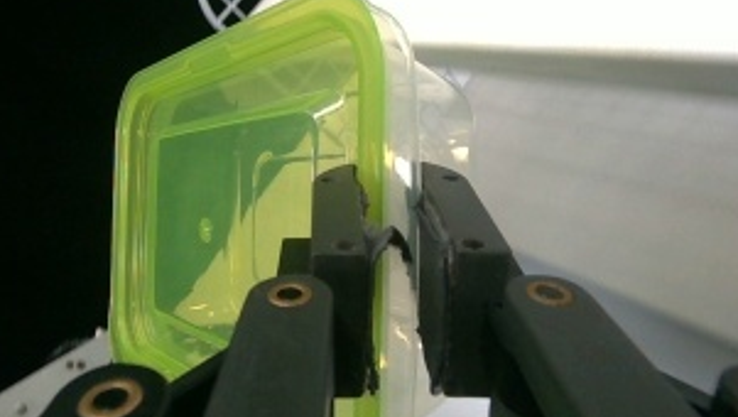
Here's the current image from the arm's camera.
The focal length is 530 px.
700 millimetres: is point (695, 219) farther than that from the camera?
Nope
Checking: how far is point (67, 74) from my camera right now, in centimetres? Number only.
102.6
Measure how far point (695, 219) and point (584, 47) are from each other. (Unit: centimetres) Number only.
17.6
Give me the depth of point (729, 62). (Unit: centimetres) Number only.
33.0
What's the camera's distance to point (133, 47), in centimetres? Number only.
107.6
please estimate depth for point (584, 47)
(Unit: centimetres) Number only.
41.1
